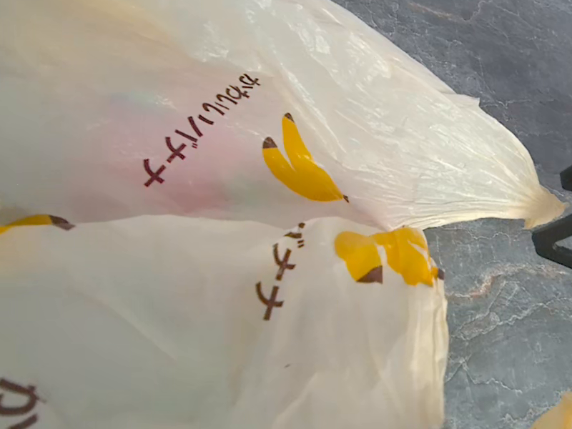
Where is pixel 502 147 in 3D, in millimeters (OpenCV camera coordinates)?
(143, -42, 295)

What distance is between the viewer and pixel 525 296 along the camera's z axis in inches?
15.06

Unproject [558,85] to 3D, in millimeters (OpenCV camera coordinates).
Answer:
(310, -140, 489)

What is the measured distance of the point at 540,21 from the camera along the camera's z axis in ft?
1.69

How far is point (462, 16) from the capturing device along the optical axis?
0.47 metres

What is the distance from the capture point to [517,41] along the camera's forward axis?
1.603 ft

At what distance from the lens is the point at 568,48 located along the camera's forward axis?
518 mm

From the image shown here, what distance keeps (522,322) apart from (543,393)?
0.180ft

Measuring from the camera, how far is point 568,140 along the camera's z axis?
1.527ft

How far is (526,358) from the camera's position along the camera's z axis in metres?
0.36

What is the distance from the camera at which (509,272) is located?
385 mm

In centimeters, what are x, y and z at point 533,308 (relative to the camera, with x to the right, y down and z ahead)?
(21.2, 7.8, 38.1)

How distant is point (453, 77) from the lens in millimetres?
438
